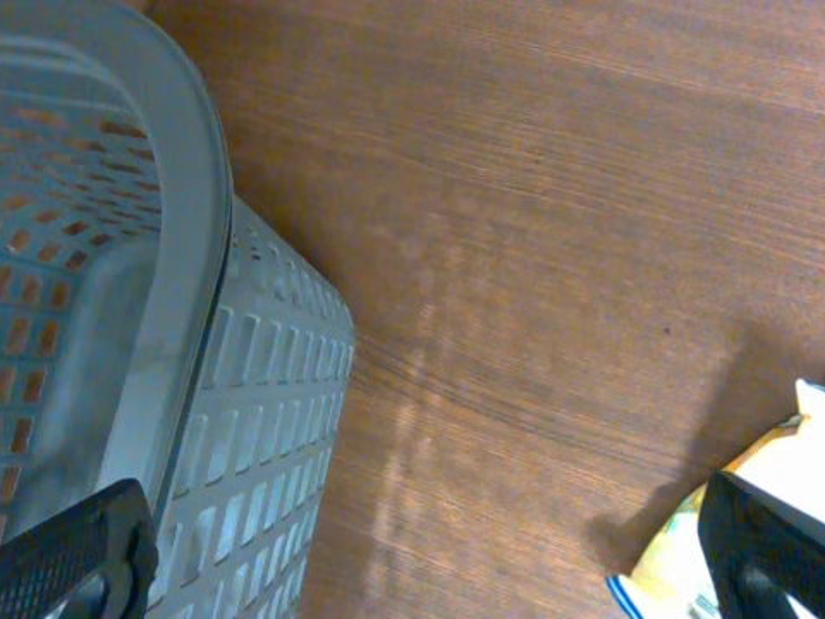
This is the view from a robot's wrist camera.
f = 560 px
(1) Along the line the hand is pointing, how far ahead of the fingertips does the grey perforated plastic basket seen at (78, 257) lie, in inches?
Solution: 13.0 in
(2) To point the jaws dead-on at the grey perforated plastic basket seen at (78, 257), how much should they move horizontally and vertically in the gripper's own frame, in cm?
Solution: 27.3 cm left, 7.9 cm down
